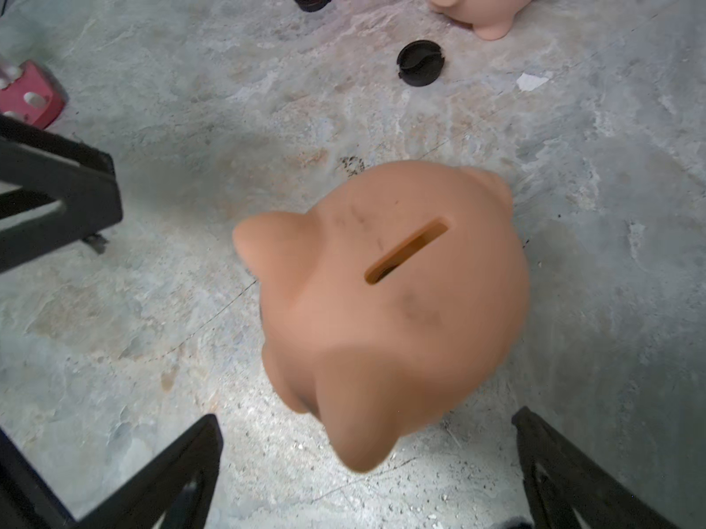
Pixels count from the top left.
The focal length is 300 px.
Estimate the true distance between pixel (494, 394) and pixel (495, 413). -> About 10 millimeters, straight-line.
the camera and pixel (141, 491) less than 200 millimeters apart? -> Yes
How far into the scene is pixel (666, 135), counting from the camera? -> 188 millimeters or so.
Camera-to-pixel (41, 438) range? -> About 219 millimeters.
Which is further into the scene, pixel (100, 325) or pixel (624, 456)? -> Pixel (100, 325) is further.
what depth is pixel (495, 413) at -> About 170 millimeters.
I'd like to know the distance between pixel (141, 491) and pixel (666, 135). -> ~308 millimeters
